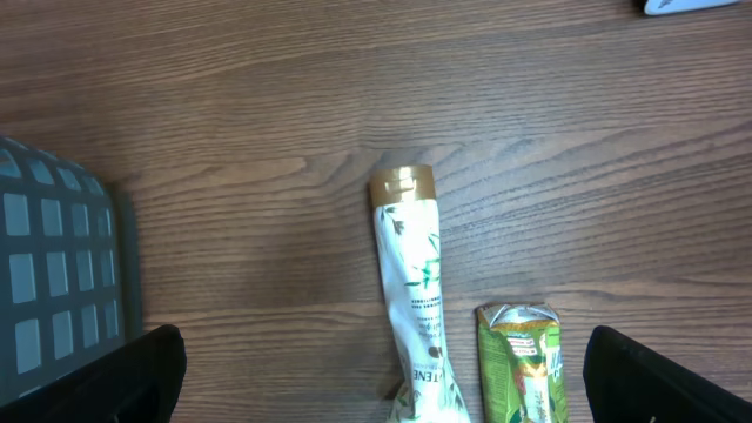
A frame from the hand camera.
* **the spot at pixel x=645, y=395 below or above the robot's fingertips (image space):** Below.
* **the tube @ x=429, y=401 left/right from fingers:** Right by 3.5 centimetres.
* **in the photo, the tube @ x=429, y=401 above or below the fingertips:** Below.
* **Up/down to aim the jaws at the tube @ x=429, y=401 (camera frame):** Down.
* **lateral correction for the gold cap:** Right by 1.9 centimetres.
